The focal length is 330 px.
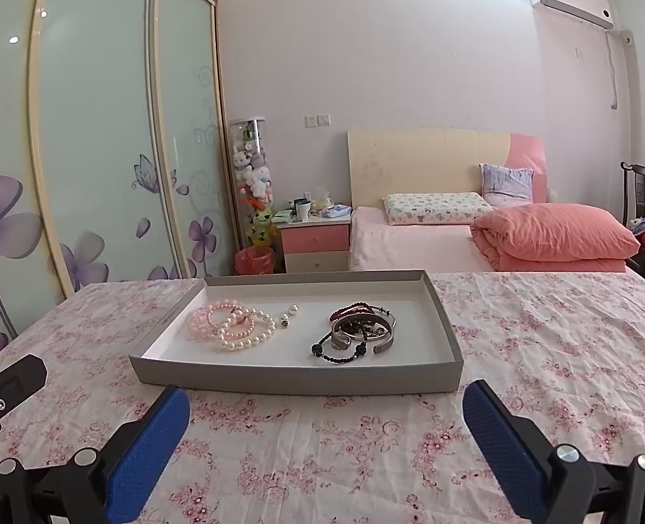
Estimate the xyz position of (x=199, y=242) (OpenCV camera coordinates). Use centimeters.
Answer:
(-74.0, -12.8, 188.9)

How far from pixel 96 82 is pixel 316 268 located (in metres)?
1.694

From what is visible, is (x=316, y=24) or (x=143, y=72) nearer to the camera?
(x=143, y=72)

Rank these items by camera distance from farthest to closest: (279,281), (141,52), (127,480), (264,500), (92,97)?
1. (141,52)
2. (92,97)
3. (279,281)
4. (264,500)
5. (127,480)

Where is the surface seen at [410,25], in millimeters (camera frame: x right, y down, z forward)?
(616, -1718, 1866)

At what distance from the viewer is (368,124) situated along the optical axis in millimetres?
2167

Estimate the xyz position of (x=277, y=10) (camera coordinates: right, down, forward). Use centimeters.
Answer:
(-33.8, -188.4, 190.9)

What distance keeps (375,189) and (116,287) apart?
6.249ft

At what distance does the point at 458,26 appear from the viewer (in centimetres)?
181.4

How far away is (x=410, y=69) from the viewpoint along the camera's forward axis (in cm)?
198.9

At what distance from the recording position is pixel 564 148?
2.002 meters

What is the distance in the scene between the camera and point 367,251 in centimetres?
151.4

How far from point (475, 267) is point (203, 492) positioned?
4.326 ft

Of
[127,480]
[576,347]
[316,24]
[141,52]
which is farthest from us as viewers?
[316,24]

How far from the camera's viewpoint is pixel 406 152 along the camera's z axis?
2137 mm

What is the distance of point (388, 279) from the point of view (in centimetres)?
44.8

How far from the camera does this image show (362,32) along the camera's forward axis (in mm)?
1927

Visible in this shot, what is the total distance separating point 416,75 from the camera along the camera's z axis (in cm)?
200.1

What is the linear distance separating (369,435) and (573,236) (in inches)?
48.79

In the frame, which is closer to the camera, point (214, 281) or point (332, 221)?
point (214, 281)

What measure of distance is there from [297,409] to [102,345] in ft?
1.009

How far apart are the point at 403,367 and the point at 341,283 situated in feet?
0.706

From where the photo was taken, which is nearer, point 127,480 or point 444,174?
point 127,480
